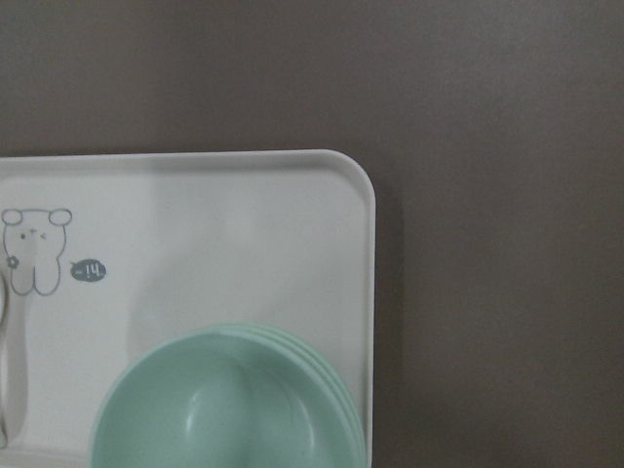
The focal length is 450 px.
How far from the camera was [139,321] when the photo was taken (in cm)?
31.2

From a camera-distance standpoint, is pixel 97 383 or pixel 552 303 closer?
pixel 552 303

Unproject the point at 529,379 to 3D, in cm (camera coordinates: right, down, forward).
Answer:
(12.8, 8.7, 26.6)

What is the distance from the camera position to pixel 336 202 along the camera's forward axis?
0.288 meters

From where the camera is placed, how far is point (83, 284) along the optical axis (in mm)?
322

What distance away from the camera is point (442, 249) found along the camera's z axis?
10.93 inches

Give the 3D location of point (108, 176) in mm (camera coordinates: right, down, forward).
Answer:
(-145, -40, 320)

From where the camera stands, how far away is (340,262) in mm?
287

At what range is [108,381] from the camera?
316 millimetres

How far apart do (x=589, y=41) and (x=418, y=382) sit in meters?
0.228

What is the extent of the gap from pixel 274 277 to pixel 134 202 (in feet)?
0.374

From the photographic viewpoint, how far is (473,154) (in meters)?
0.276

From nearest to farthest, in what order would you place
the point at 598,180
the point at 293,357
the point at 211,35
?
1. the point at 293,357
2. the point at 598,180
3. the point at 211,35

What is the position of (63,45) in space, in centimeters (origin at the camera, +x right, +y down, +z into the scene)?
(-18.4, -13.8, 33.2)

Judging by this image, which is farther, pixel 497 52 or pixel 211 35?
pixel 211 35

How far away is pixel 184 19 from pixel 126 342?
0.229 m

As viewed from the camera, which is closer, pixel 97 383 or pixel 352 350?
pixel 352 350

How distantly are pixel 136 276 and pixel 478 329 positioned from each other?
22.9cm

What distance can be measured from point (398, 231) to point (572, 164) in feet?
0.357

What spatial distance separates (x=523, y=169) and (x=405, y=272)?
0.094m

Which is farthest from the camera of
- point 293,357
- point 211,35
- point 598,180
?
point 211,35

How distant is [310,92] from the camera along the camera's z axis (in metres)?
0.296

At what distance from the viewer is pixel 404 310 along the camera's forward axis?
281 millimetres
